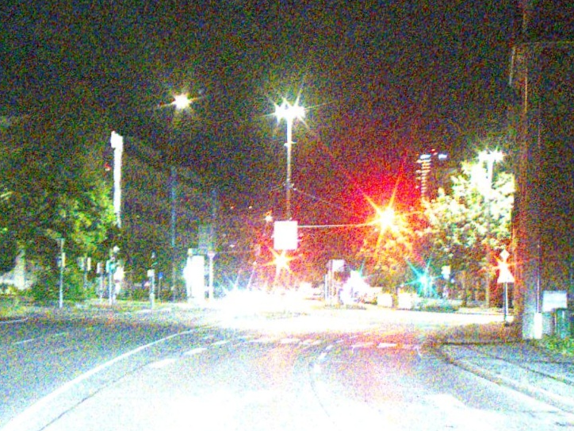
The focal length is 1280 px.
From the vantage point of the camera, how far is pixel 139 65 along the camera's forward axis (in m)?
27.4

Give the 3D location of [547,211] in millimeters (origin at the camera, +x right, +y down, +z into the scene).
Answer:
(9055, -89, 46567)

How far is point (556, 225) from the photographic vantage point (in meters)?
46.5

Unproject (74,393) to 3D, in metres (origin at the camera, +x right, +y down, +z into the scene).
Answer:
(-3.14, 2.51, 18.70)

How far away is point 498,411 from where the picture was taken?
17.9 m

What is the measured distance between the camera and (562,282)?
150ft

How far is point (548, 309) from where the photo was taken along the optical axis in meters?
46.4

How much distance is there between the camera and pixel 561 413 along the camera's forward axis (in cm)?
1790

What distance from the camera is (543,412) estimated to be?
17988 mm

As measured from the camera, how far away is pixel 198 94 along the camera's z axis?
3180 centimetres

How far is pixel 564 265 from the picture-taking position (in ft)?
152
